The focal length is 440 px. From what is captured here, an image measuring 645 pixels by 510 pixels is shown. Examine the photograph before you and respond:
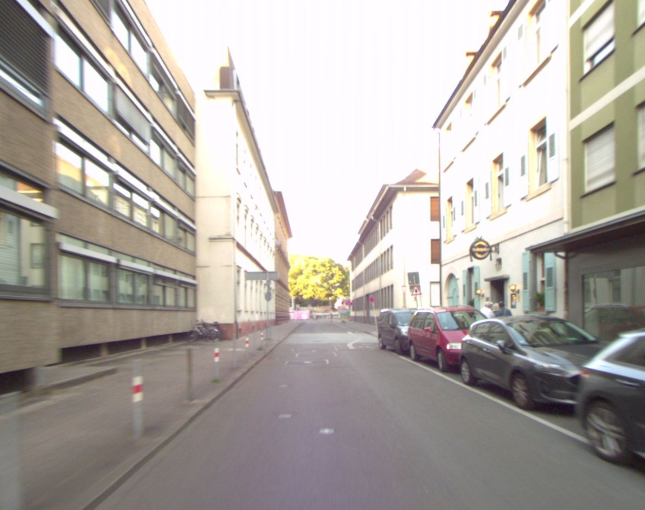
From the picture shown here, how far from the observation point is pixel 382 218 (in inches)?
1789

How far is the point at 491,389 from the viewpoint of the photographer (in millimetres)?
8058

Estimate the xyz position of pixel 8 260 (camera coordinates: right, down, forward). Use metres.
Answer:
(-16.68, 0.36, 23.28)

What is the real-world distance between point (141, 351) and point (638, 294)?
16.7m

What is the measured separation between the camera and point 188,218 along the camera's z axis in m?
23.5

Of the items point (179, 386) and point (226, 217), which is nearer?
point (179, 386)

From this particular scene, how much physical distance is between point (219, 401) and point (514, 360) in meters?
5.44

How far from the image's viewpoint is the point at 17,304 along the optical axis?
263 inches

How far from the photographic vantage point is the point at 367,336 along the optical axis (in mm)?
30029

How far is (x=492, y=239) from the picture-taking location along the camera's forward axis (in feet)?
57.2

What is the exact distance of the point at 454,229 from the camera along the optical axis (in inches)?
870

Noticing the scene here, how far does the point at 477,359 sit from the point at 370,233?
46.5 meters

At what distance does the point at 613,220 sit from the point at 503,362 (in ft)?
17.7

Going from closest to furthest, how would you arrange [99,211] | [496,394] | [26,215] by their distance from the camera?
1. [26,215]
2. [496,394]
3. [99,211]

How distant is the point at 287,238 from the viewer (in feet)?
254

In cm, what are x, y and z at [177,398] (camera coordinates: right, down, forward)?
(-291, 286, 843)

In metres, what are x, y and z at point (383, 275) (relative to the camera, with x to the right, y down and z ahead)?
(6.02, 2.20, 44.12)

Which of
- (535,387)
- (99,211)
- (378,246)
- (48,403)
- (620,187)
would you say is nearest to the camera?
(535,387)

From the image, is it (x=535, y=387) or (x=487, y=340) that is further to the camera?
(x=487, y=340)

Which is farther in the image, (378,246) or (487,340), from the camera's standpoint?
(378,246)

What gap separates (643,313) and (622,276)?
113 cm

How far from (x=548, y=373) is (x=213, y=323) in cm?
2056

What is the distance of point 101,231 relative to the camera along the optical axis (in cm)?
1380
